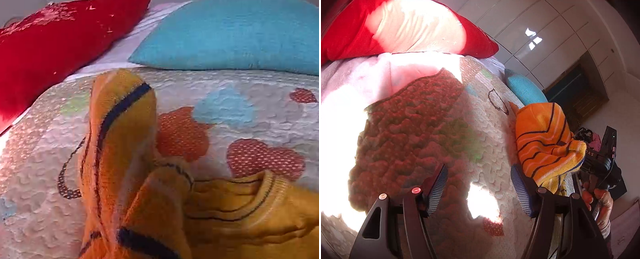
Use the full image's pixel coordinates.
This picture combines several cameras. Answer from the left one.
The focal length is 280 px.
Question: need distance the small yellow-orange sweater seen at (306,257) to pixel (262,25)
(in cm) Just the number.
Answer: 37.6

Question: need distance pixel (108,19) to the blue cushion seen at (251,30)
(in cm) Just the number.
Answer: 48.6

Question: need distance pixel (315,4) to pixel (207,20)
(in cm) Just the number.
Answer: 172.1

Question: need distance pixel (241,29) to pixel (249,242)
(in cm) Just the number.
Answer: 35.6

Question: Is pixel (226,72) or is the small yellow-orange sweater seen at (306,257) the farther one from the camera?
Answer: pixel (226,72)

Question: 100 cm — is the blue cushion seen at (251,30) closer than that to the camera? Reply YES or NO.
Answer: YES

